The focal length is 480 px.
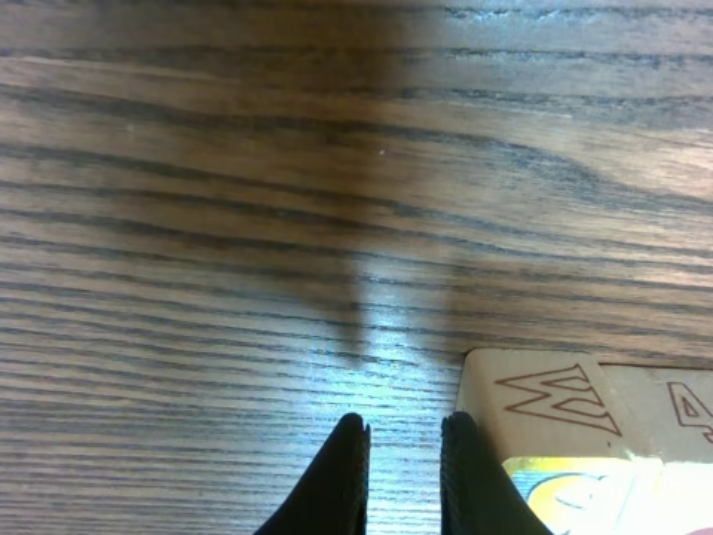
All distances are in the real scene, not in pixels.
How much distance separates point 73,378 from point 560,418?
0.335ft

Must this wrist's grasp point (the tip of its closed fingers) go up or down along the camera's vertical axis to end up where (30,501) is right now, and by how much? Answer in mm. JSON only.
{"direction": "down", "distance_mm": 25}

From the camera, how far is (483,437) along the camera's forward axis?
8.8 cm

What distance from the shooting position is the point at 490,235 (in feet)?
0.301

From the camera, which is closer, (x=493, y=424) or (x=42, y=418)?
(x=493, y=424)

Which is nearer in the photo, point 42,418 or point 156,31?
point 156,31

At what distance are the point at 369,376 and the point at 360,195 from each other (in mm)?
42

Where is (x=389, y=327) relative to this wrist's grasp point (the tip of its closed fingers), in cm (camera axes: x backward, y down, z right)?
(-0.7, -2.1, 0.0)

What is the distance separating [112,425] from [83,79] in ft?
0.250

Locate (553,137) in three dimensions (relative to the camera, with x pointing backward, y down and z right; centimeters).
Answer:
(-8.3, -2.3, 3.5)

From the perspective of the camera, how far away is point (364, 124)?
84 millimetres

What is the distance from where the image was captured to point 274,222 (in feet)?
0.303

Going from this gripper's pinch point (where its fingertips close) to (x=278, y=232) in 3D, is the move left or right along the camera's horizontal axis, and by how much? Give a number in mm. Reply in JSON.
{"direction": "left", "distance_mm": 22}

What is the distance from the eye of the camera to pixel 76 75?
0.269 ft

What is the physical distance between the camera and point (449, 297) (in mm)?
98

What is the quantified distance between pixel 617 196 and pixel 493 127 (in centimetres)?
2.8

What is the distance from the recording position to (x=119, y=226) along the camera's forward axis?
9.4 cm

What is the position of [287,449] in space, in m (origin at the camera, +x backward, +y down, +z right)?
(-0.118, 0.044, -0.016)

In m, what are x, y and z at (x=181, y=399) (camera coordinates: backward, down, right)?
(-0.112, 0.030, -0.039)

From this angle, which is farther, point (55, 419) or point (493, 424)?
point (55, 419)

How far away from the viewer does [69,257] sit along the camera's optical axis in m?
0.097

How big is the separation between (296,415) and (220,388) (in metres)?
0.018

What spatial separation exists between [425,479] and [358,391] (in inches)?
1.32

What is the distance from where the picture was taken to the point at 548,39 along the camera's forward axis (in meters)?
0.076

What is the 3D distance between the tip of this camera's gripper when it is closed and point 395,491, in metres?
0.038
